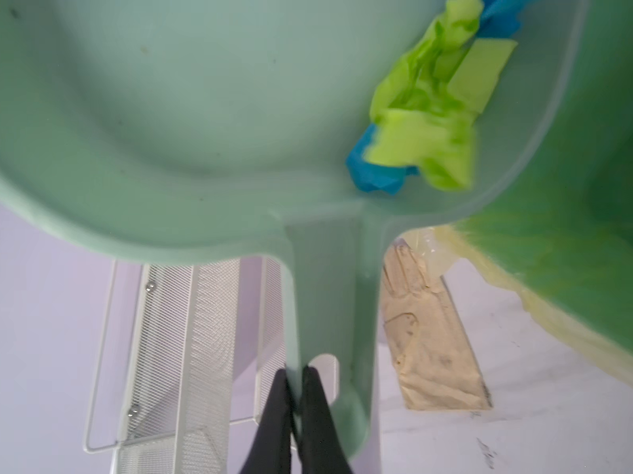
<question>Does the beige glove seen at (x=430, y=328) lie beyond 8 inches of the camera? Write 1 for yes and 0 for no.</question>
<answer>1</answer>
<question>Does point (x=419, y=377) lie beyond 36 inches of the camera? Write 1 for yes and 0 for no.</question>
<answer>0</answer>
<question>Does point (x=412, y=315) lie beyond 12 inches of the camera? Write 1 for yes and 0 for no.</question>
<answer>1</answer>
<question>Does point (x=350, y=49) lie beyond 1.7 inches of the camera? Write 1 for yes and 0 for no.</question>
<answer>1</answer>
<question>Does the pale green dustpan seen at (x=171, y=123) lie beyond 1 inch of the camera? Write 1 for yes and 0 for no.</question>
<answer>1</answer>
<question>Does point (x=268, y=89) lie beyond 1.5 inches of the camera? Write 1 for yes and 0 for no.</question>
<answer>1</answer>
